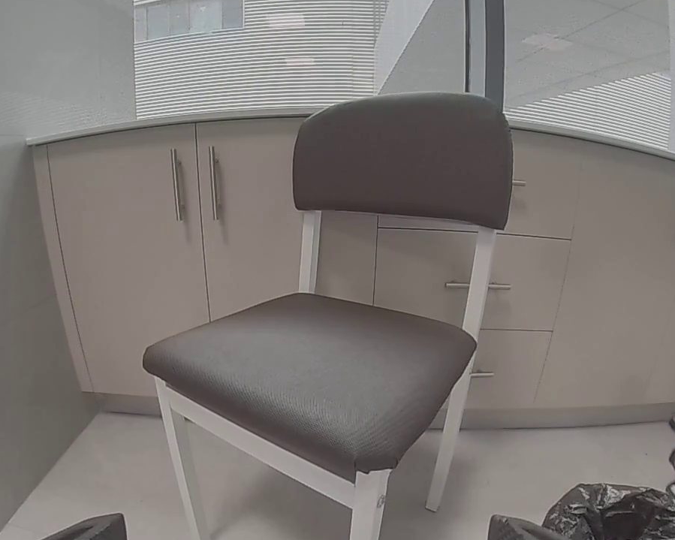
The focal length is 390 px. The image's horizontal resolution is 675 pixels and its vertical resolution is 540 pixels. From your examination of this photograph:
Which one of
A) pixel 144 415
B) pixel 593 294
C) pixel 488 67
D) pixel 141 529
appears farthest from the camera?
pixel 488 67

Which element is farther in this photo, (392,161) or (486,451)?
(486,451)

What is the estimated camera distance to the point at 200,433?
960 mm

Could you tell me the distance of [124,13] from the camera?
3.535ft

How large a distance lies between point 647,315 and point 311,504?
0.969m

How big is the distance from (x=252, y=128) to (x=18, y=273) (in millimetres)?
606

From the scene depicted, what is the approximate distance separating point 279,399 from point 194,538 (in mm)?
474

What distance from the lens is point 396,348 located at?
1.689 ft

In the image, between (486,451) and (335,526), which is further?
(486,451)

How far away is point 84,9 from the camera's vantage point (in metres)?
0.870

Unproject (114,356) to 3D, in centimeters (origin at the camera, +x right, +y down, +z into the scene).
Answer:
(-57.4, 21.0, 88.4)

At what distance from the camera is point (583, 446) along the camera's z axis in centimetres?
93.5

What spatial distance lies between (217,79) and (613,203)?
1.211 m

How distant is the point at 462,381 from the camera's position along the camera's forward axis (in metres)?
0.647

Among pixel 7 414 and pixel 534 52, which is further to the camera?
pixel 534 52

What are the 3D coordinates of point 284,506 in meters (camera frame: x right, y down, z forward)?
(-0.108, 0.509, 0.736)

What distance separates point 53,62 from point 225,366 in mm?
936

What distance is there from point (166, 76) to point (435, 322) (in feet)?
4.010

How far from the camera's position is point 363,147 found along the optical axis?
0.654 meters

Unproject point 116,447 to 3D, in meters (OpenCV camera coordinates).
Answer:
(-0.587, 0.459, 0.860)

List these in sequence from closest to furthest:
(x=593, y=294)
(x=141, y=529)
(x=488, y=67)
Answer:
(x=141, y=529), (x=593, y=294), (x=488, y=67)

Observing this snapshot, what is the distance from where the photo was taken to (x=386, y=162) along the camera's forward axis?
0.638m

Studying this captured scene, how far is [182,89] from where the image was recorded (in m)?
1.237
